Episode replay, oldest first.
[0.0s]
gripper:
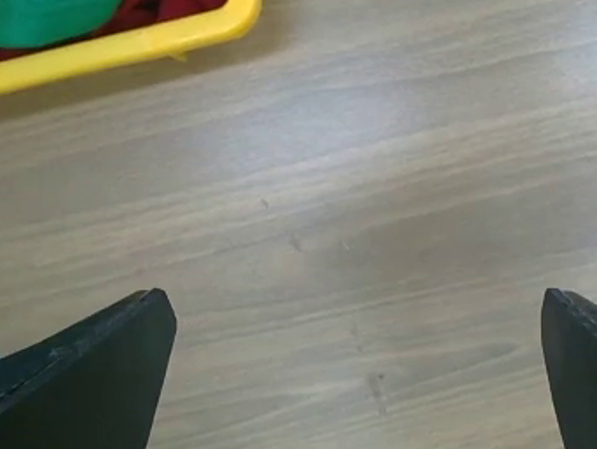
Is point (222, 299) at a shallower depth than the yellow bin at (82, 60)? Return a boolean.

False

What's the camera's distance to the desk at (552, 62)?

Around 13.2 inches

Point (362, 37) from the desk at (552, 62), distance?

Around 3.9 inches

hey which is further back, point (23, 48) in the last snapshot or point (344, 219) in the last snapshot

Point (344, 219) in the last snapshot

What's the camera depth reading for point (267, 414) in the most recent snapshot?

Around 14.7 inches

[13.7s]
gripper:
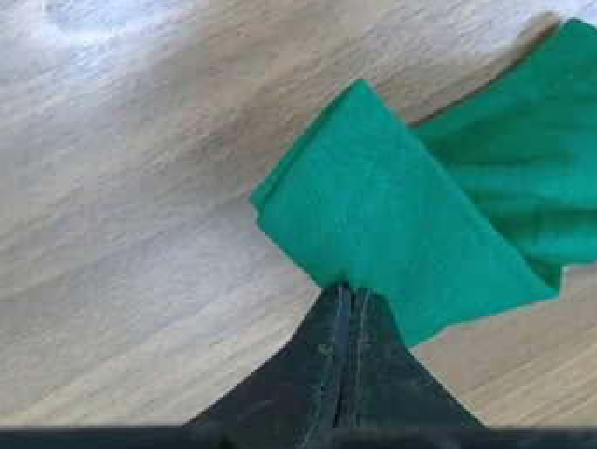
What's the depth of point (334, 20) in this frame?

Around 7.3 inches

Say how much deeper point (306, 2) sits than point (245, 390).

Around 3.6 inches

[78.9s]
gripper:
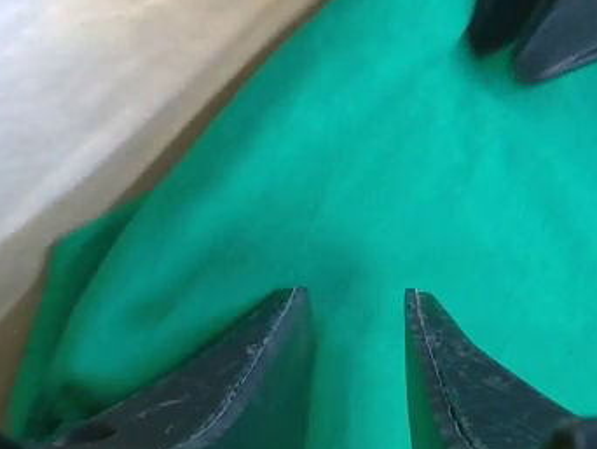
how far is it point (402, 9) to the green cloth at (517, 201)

Around 2.9 inches

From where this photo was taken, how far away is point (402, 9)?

Around 7.0 inches

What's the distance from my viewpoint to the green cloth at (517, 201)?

Around 8.3 inches

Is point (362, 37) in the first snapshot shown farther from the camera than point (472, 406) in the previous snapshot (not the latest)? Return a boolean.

True

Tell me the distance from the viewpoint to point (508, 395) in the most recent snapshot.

Around 3.3 inches

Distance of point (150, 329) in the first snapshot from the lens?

Around 5.7 inches

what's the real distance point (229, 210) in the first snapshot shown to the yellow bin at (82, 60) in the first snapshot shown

Around 4.1 inches

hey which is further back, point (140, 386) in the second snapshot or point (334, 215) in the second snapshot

Point (140, 386) in the second snapshot

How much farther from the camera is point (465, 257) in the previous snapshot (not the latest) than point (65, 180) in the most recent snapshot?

1.0 inches

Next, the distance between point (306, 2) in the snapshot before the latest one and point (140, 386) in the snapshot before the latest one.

Around 5.0 inches

